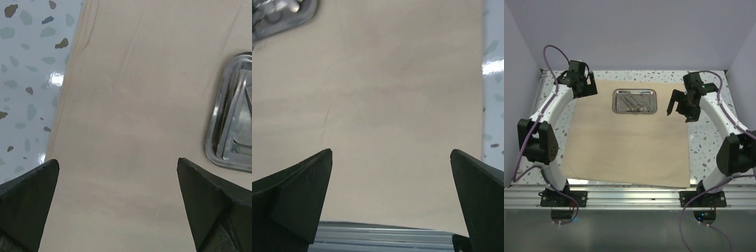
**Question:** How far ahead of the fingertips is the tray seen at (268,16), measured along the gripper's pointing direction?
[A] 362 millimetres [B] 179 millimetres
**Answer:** B

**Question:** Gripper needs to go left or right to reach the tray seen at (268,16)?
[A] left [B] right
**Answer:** A

